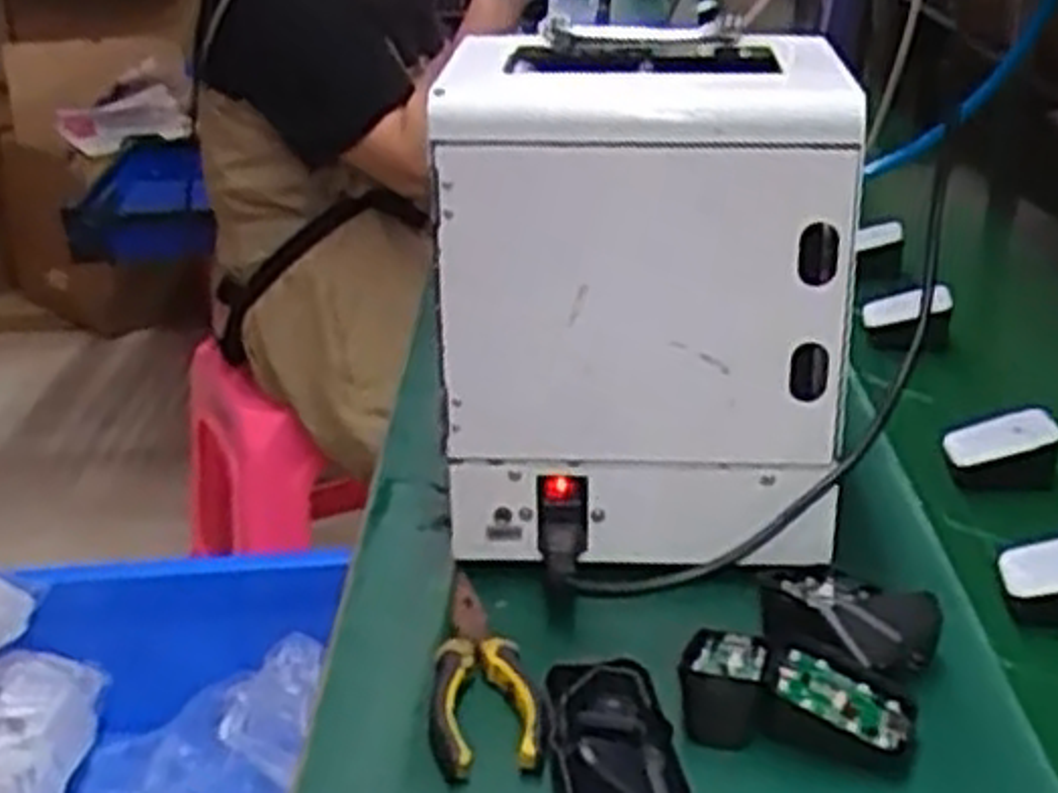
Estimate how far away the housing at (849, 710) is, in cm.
61.4
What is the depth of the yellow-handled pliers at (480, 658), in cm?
65.9
